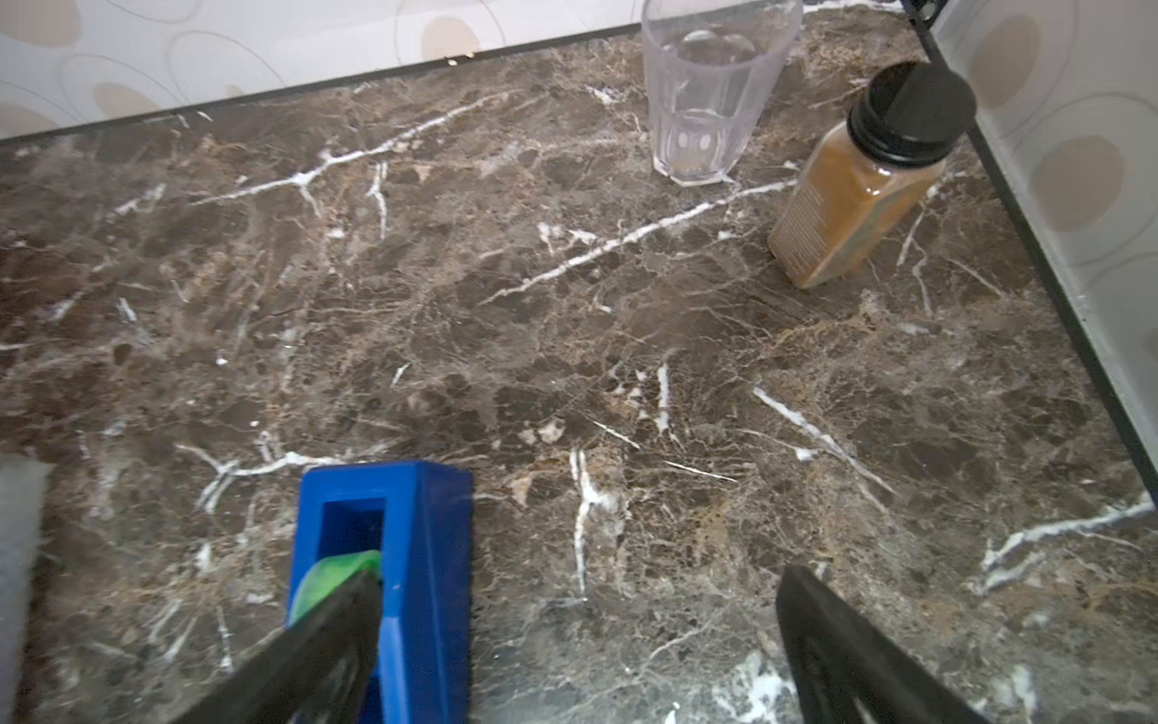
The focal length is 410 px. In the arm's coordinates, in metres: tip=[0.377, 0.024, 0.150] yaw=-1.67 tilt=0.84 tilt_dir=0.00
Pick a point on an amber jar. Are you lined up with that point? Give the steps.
Amber jar: at (857, 188)
Spot straight below the gripper: (605, 557)
Offset right in the image ≈ 0.122 m
Offset up in the image ≈ 0.151 m
Image right, in the arm's axes = (cos(yaw), sin(yaw)) = (cos(-1.67), sin(-1.67)) = (-0.099, -0.995)
Image up, in the arm's axes = (-sin(yaw), cos(yaw)) = (0.995, -0.099)
Move = offset right * image right + offset up * image up = 0.122 * (-0.099, -0.995) + 0.151 * (0.995, -0.099) = (0.138, -0.136) m
New position = tip + move = (0.377, 0.024) + (0.138, -0.136) = (0.515, -0.112) m
Length of the move = sqrt(0.138^2 + (-0.136)^2) = 0.194 m
Lined up (within 0.02 m)? 0.194 >= 0.02, so no
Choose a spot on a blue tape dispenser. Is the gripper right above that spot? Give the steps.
Blue tape dispenser: at (407, 565)
Spot straight below the gripper: (605, 557)
Offset right in the image ≈ -0.082 m
Offset up in the image ≈ -0.001 m
Image right, in the arm's axes = (cos(yaw), sin(yaw)) = (cos(-1.67), sin(-1.67)) = (-0.099, -0.995)
Image up, in the arm's axes = (-sin(yaw), cos(yaw)) = (0.995, -0.099)
Move = offset right * image right + offset up * image up = -0.082 * (-0.099, -0.995) + (-0.001) * (0.995, -0.099) = (0.007, 0.082) m
New position = tip + move = (0.377, 0.024) + (0.007, 0.082) = (0.384, 0.106) m
Length of the move = sqrt(0.007^2 + 0.082^2) = 0.082 m
Lined up (within 0.02 m)? 0.082 >= 0.02, so no
